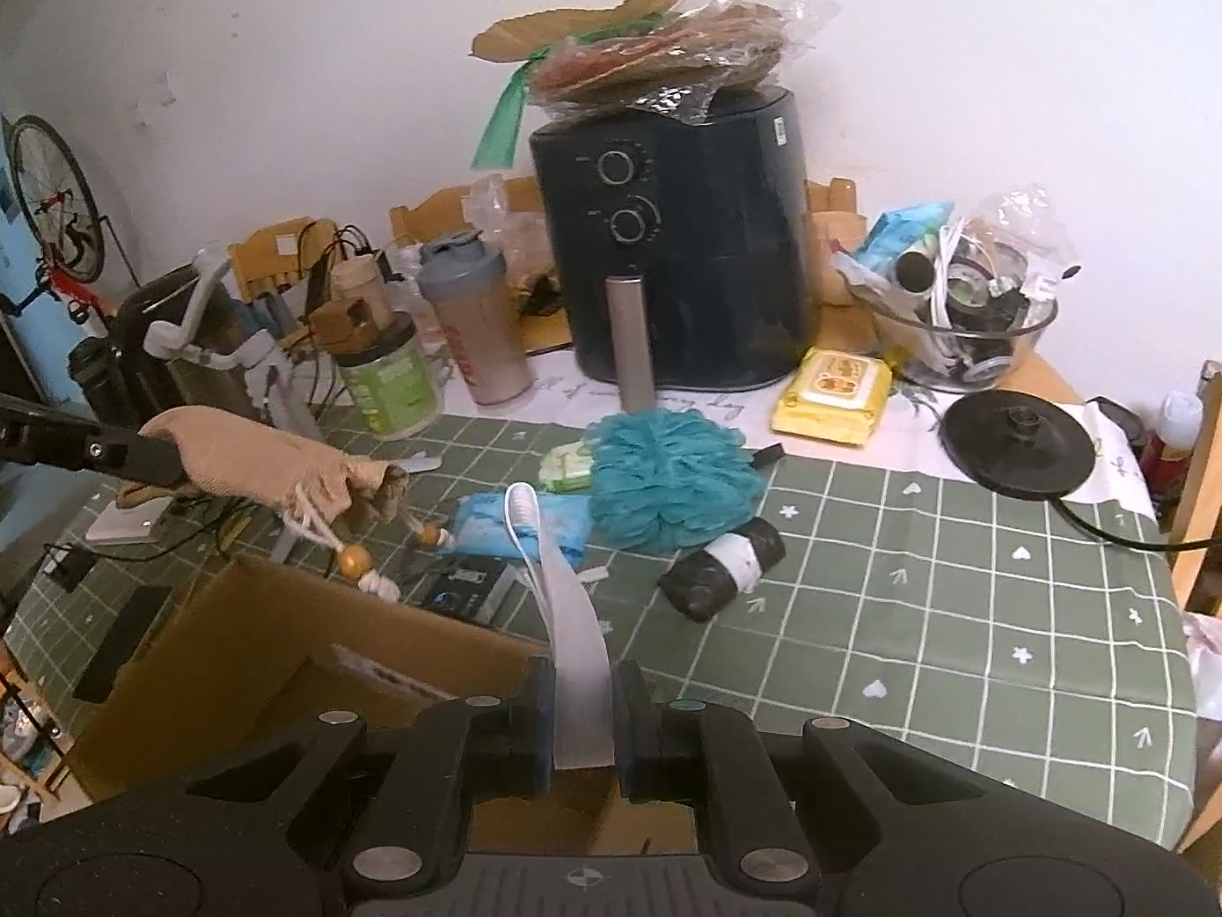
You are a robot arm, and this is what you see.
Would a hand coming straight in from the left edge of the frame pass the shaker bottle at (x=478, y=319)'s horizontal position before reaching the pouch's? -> No
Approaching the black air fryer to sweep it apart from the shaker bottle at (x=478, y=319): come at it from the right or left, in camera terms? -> Left
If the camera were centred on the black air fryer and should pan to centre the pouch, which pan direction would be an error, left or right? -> Right
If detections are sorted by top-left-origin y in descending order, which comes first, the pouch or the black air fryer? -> The pouch
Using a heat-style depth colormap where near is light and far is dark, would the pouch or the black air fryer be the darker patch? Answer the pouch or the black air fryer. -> The black air fryer
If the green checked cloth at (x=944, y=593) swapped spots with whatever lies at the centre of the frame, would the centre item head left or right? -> Right
